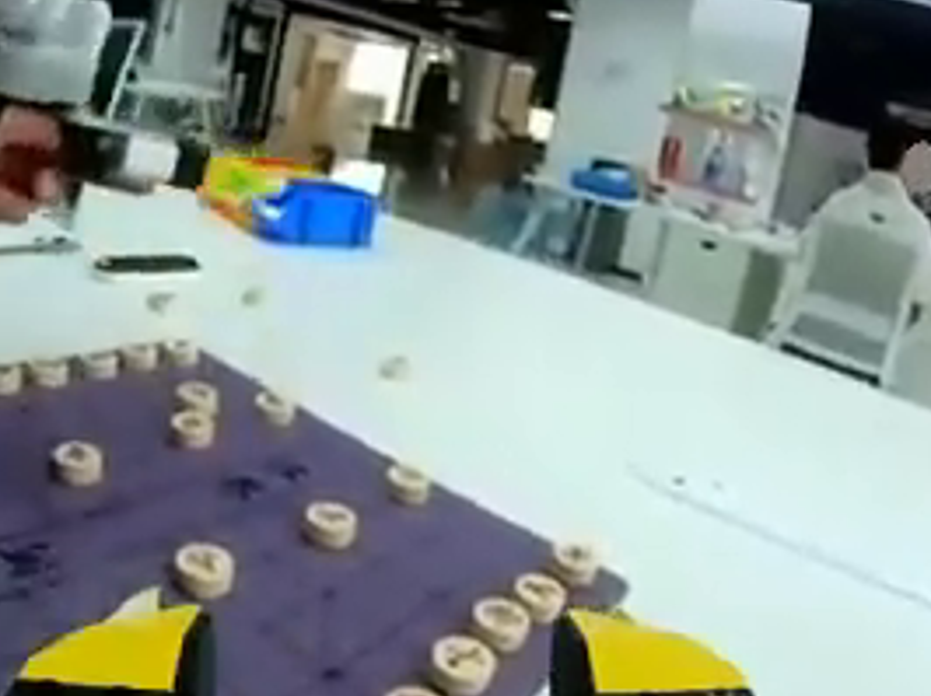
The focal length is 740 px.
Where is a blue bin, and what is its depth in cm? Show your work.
Pixel: (313, 215)
Edge pixels: (253, 213), (376, 213)
Apparent span = 376 - 253 = 123 px
True span ≈ 17.6 cm
Depth = focal length * true span / apparent span = 740 * 17.6 / 123 = 105.9 cm
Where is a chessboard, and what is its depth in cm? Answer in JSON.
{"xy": [358, 655], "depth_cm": 28.5}
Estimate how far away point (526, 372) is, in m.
0.690
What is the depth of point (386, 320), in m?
0.773
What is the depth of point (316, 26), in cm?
532.7
